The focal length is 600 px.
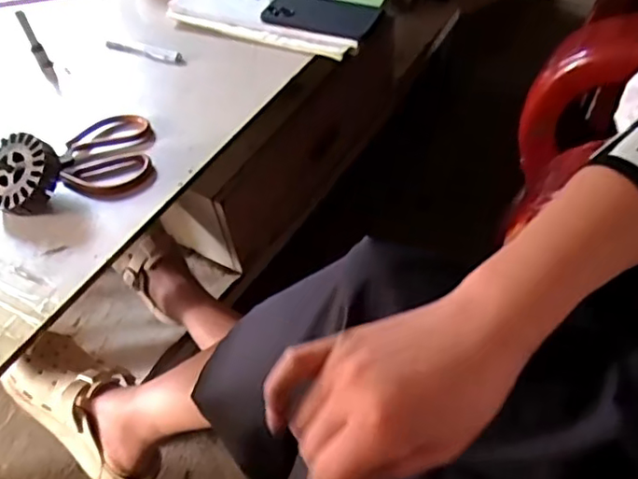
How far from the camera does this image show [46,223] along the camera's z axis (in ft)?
2.15

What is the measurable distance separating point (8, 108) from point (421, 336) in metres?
0.74

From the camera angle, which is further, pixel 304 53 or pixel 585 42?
pixel 304 53

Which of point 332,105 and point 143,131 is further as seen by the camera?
point 332,105

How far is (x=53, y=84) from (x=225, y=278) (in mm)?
387

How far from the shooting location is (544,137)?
0.65 metres

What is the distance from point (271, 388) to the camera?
12.41 inches

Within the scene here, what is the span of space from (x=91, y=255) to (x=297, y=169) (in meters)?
0.53

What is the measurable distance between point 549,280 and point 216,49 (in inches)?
25.38

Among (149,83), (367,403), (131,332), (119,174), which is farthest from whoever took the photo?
(131,332)

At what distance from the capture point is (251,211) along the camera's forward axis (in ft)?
3.64

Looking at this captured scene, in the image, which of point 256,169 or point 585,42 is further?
point 256,169

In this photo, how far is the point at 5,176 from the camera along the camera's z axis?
64.5 cm

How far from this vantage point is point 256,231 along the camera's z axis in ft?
3.75

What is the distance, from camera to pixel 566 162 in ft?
1.79

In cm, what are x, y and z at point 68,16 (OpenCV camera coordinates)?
(-37.6, -33.4, 91.6)

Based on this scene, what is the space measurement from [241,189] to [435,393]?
2.669ft

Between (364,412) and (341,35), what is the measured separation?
616 millimetres

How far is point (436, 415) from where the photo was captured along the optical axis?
289mm

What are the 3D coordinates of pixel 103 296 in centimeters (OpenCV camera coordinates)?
(-36.8, 9.7, 102.3)

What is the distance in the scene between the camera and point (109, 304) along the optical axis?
1.01 m

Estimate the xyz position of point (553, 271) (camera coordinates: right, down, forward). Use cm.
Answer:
(11.9, 1.6, 30.5)

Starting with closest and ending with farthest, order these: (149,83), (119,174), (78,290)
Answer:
1. (78,290)
2. (119,174)
3. (149,83)
